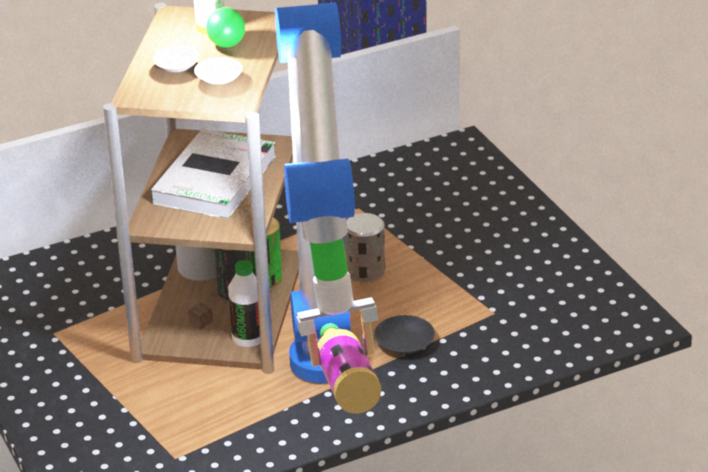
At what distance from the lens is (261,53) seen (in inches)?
137.26

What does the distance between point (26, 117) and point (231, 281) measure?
1.932 metres

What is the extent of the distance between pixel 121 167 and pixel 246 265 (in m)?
0.308

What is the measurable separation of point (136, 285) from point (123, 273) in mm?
305

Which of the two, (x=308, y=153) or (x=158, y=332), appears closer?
(x=308, y=153)

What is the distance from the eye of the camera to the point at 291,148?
371.1 cm

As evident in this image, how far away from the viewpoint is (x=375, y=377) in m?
3.061

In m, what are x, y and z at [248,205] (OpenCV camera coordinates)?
(-0.182, -0.053, 3.563)

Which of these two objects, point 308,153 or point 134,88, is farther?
point 134,88

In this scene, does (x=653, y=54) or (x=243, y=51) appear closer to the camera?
(x=243, y=51)

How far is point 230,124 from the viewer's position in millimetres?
4102

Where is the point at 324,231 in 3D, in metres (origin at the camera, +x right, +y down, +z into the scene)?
(-0.043, -0.006, 3.034)

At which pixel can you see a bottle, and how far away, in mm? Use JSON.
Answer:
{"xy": [244, 306], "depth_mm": 3599}

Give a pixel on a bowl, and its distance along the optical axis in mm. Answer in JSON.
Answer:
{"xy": [175, 58], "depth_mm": 3471}

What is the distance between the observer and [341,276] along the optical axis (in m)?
3.079

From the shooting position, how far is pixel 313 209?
9.873 feet

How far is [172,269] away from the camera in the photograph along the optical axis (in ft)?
12.628

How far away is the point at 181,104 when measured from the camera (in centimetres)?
335.6

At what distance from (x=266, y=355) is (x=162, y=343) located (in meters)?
0.204
